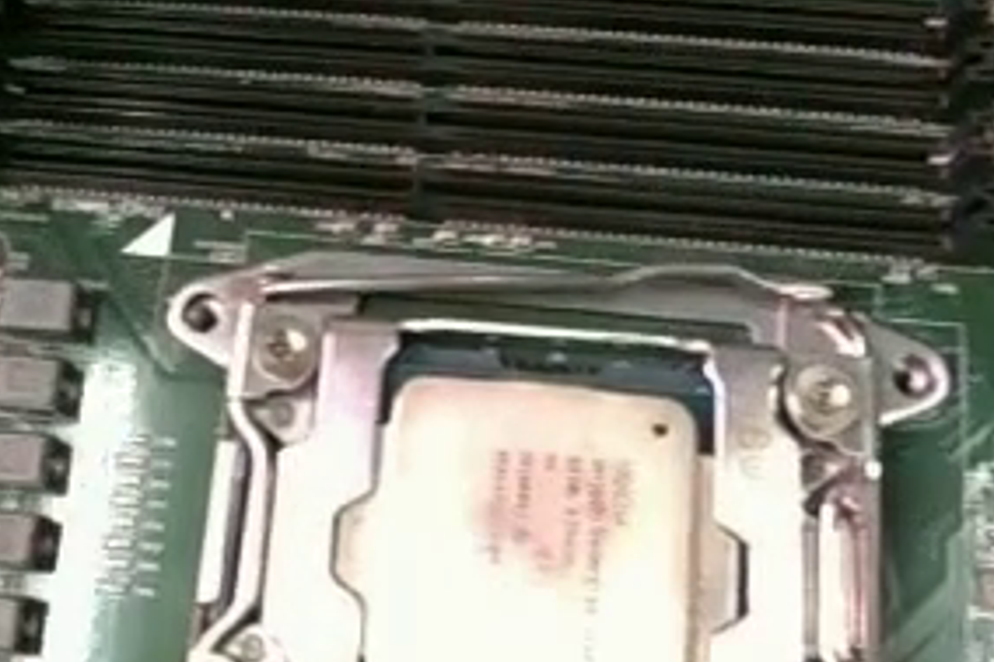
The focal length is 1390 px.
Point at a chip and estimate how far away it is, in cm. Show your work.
Location: (516, 555)
Opposite edges: (337, 548), (690, 567)
Span in the image = sqrt((690 - 337)^2 + (567 - 548)^2) = 354 px
Real span: about 4.3 cm
Distance from the camera = focal length * real span / span in the image = 1390 * 4.3 / 354 = 16.9 cm
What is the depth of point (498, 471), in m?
0.174
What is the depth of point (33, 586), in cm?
18.2
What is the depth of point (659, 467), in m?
0.172
